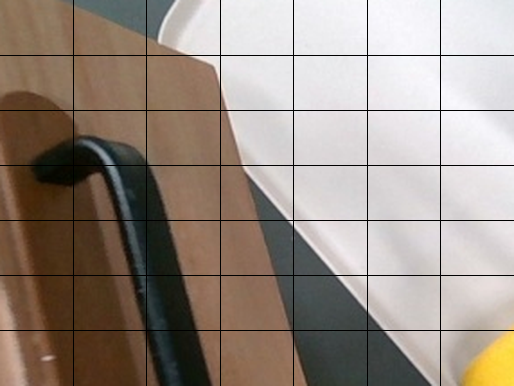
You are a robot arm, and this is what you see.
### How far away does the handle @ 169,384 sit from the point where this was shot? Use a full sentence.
Looking through the camera, the handle @ 169,384 is about 0.147 meters away.

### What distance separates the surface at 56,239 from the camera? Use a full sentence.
The camera sees the surface at 56,239 at a depth of 0.175 meters.

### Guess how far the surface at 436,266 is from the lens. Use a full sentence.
The camera sees the surface at 436,266 at a depth of 0.411 meters.

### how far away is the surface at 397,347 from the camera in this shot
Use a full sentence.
Measured from the camera, the surface at 397,347 is 0.421 meters away.

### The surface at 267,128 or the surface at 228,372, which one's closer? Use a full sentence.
When the surface at 228,372 and the surface at 267,128 are compared by distance to the camera, the closer is the surface at 228,372.

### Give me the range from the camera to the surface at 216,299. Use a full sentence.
The distance between the camera and the surface at 216,299 comes out to 0.222 meters.

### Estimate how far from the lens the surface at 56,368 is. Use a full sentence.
Relative to the camera, the surface at 56,368 sits at a depth of 0.159 meters.

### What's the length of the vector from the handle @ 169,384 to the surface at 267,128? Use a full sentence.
The 3D distance between the handle @ 169,384 and the surface at 267,128 comes to 0.350 meters.

